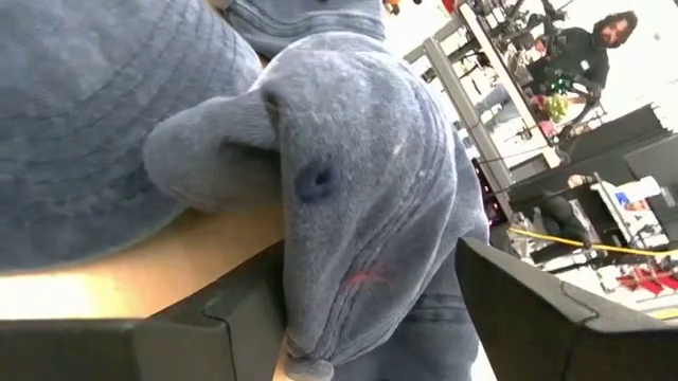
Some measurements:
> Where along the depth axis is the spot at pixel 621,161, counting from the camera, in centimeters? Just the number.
211.9
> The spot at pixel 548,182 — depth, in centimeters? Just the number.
239.1
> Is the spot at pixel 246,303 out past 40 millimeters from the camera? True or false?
true
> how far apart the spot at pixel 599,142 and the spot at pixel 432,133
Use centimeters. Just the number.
276.3
